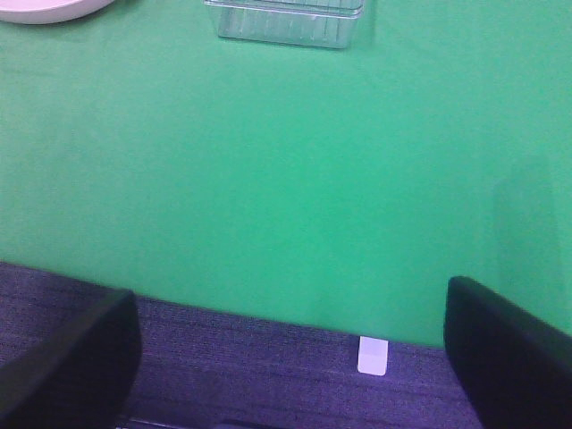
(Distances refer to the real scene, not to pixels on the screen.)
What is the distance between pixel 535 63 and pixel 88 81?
0.389 meters

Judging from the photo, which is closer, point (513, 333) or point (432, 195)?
point (513, 333)

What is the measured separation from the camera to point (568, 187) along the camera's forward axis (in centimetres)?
34.9

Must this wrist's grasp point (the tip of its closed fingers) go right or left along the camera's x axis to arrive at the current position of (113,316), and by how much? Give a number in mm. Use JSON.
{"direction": "left", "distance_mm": 40}

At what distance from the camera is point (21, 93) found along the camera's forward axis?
382 mm

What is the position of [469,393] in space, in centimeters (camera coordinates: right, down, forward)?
(4.4, 4.7, 10.9)

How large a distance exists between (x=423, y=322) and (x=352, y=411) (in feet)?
2.282

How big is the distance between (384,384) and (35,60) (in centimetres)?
84.7

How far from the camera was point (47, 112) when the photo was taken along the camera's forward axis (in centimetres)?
37.5

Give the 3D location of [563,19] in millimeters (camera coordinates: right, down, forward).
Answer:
(255, -165, 415)

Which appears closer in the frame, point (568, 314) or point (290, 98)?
point (568, 314)

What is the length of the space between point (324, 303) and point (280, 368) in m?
0.685

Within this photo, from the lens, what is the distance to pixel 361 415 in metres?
0.911

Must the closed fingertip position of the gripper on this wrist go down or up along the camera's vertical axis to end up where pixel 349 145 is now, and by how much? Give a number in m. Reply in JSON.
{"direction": "up", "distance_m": 0.075}

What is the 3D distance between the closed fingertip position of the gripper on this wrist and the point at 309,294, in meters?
0.203

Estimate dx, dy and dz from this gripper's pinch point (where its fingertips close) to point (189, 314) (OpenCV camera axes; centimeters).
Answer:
(-6.9, 5.2, 20.0)

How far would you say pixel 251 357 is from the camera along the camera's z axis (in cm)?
94.8

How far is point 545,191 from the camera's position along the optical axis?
348mm

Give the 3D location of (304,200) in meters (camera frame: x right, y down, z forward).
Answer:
(0.014, 0.002, 0.346)

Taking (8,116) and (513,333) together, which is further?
(8,116)

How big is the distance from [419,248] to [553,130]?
15.7cm

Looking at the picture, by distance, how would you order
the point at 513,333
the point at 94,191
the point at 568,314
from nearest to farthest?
the point at 513,333 < the point at 568,314 < the point at 94,191

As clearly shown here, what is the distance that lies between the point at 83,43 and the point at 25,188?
142 mm

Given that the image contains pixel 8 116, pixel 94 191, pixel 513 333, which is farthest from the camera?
pixel 8 116

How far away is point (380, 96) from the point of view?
0.382m

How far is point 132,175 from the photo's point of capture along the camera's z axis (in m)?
0.354

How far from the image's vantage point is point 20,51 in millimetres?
399
